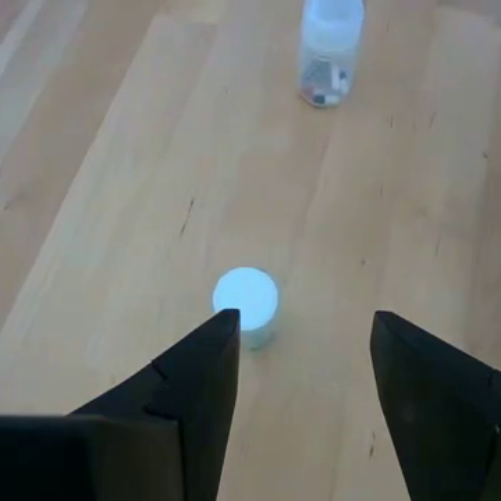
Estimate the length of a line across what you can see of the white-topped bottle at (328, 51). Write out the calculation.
Actual size ≈ 3.4 cm
Endpoints: (299, 48), (358, 55)
Apparent size = √((358 − 299)² + (55 − 48)²) = 59 px
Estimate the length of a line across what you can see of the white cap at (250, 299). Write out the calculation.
Actual size ≈ 2.6 cm
Endpoints: (220, 278), (273, 315)
Apparent size = √((273 − 220)² + (315 − 278)²) = 65 px
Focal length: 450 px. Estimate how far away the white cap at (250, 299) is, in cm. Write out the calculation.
Depth = focal length × actual size ÷ apparent size = 450 × 2.6 ÷ 65 = 18.0 cm
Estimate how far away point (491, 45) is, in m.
0.299
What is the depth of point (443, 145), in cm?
27.4
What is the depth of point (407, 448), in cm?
8.5
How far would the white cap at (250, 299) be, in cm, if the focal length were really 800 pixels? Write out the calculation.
Depth = focal length × actual size ÷ apparent size = 800 × 2.6 ÷ 65 = 32.0 cm
